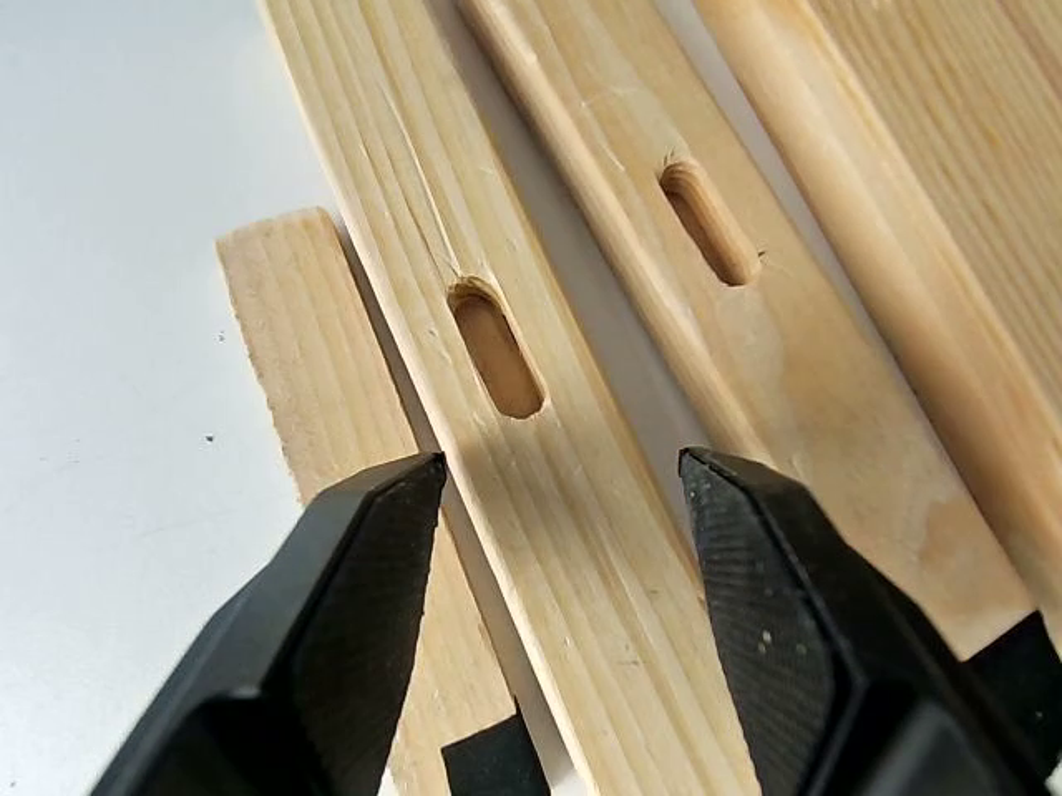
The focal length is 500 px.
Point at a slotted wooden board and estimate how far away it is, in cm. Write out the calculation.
Position in the image: (784, 377)
Opposite edges: (665, 357), (819, 265)
Size in pixels = sqrt((819 - 665)**2 + (357 - 265)**2) = 179 px
Actual size ~ 3.9 cm
Depth = focal length * actual size / size in pixels = 500 * 3.9 / 179 = 10.9 cm
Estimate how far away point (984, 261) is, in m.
0.116
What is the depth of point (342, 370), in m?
0.116
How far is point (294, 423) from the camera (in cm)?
11.3
